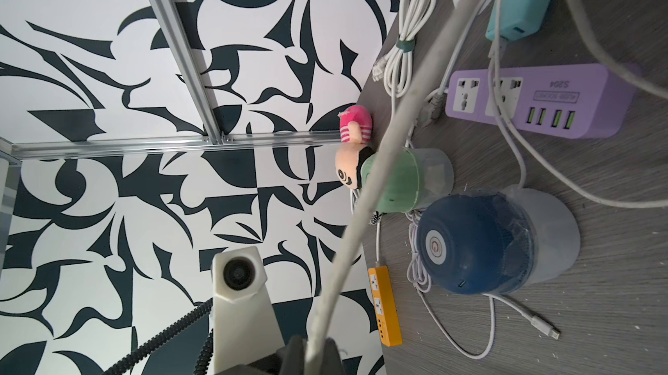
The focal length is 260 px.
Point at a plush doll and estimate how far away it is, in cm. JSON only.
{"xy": [355, 122], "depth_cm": 57.7}
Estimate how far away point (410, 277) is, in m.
0.520
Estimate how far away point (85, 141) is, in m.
0.753
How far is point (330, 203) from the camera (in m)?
0.851
